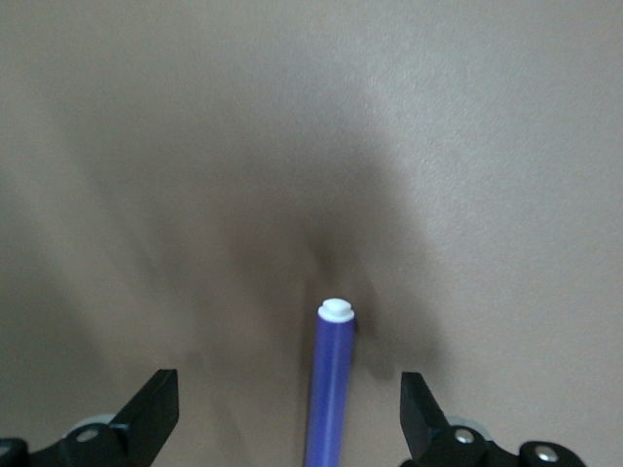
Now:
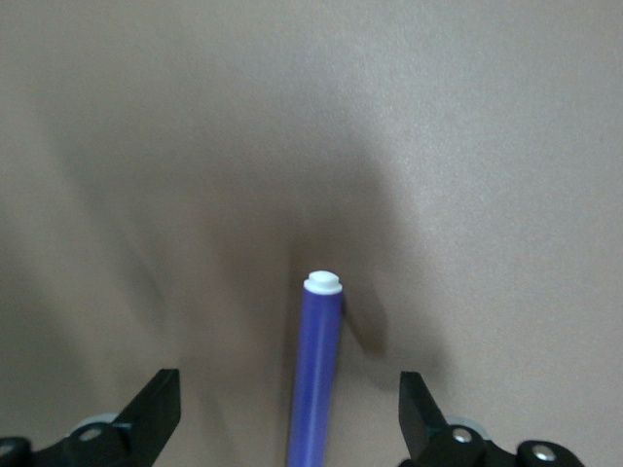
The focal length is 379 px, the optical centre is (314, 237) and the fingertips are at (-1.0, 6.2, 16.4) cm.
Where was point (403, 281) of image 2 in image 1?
[408, 277]
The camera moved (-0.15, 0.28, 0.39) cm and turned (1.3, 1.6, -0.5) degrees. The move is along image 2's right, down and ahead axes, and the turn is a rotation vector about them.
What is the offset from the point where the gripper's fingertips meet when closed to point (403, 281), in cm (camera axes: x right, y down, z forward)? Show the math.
Same point in image 1: (408, 277)
Lens distortion: small
Corrected for the turn = (408, 277) rotated by (-1.3, -1.6, 0.5) degrees = (397, 286)
Parallax in x = 397 - 403 = -6 px, too small to triangulate
Depth by eye ~ 14.6 cm
Right of the camera = (x - centre x) * depth / focal length = (403 - 314) * 14.6 / 379 = 3.4 cm
Down from the camera = (y - centre y) * depth / focal length = (281 - 237) * 14.6 / 379 = 1.7 cm
From the fingertips = (right, down, depth) - fingertips = (3.4, 1.7, 14.6) - (-1.0, 6.2, 16.4) = (4.4, -4.5, -1.8) cm
Between the fingers? no
